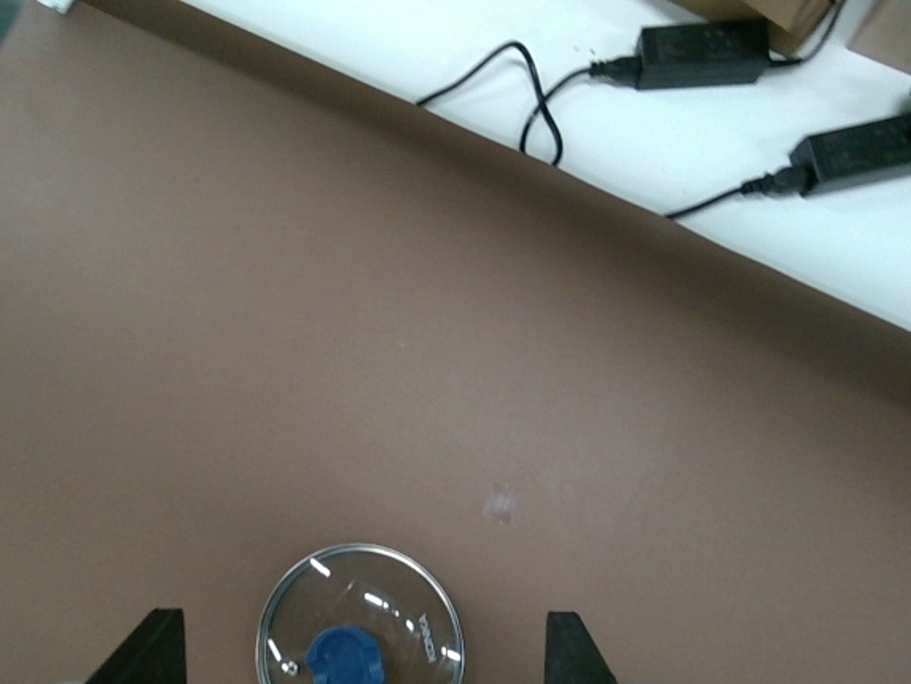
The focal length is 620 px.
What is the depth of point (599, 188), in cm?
54.8
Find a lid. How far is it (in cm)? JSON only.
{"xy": [360, 670], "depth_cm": 46.0}
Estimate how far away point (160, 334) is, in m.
0.58
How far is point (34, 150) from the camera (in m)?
0.63
